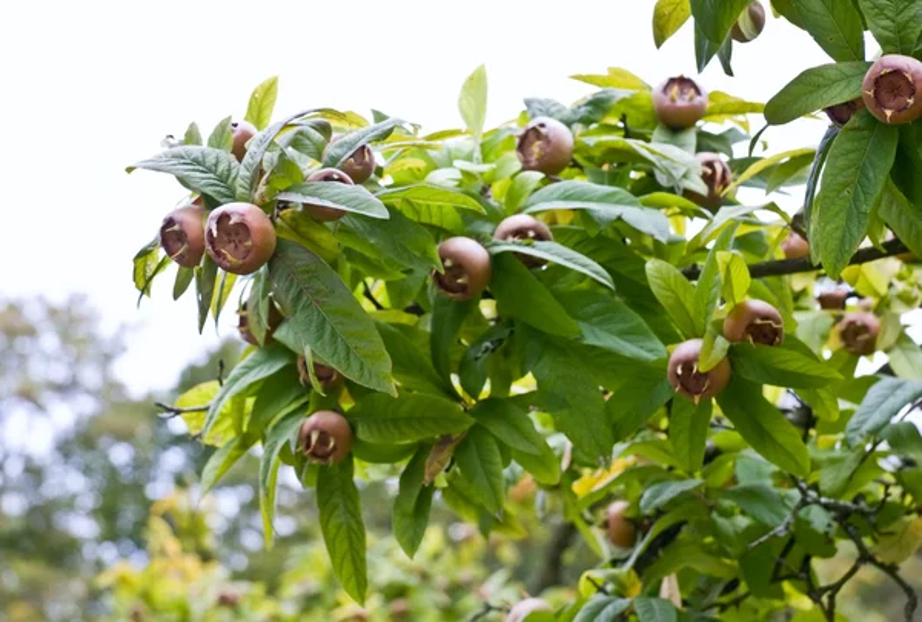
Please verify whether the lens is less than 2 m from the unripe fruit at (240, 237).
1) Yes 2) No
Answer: 1)
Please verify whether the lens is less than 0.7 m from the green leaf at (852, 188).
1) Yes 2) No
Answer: 2)
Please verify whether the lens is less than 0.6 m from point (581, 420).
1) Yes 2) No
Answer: 2)
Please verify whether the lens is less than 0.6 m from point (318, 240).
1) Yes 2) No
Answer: 2)
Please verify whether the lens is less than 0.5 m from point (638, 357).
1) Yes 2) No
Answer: 2)
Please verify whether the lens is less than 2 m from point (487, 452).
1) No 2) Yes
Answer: 2)
